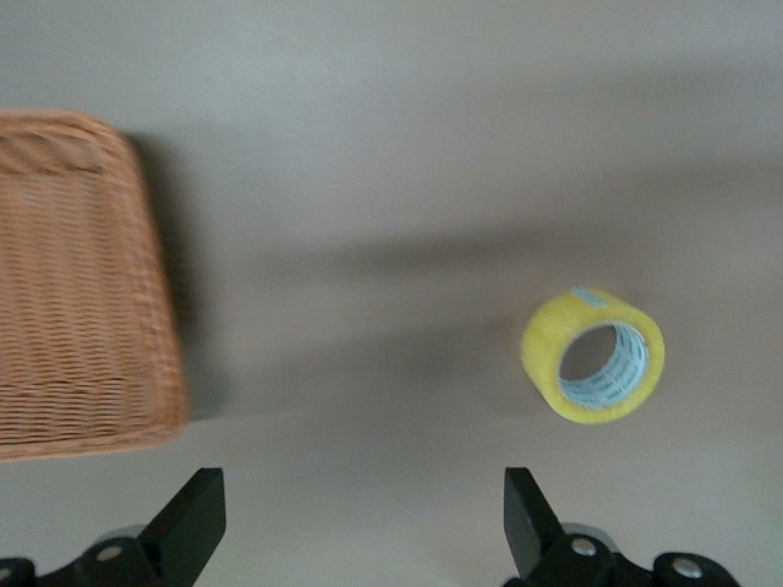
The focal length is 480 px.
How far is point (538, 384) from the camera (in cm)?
41.1
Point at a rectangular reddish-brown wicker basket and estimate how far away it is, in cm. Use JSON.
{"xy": [91, 367], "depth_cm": 40.1}
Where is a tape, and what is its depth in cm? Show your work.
Position in the image: (600, 398)
Opposite edges: (528, 324), (653, 390)
Apparent size = √((653 − 528)² + (390 − 324)²) = 141 px
True size ≈ 12.3 cm
Depth = focal length × true size ÷ apparent size = 480 × 12.3 ÷ 141 = 41.9 cm
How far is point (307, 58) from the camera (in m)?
0.356
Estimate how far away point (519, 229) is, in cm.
41.0
